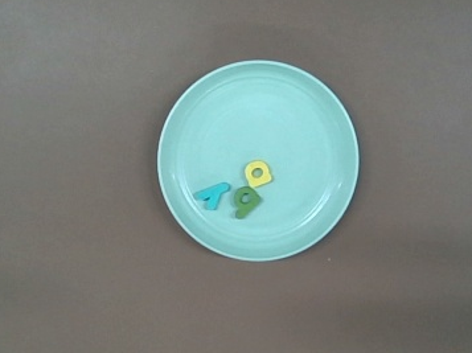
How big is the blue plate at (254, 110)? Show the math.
Real span ≈ 19.8 cm
Edges: (257, 61), (257, 261)
Span in pixels = 261 − 61 = 200 px
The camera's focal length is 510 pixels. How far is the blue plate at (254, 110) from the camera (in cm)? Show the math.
Distance = focal length × real span ÷ span in pixels = 510 × 19.8 ÷ 200 = 50.5 cm
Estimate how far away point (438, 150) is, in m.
0.524
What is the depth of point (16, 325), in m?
0.569
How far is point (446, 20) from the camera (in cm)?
50.0
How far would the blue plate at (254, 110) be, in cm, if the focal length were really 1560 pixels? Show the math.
Distance = focal length × real span ÷ span in pixels = 1560 × 19.8 ÷ 200 = 154.4 cm
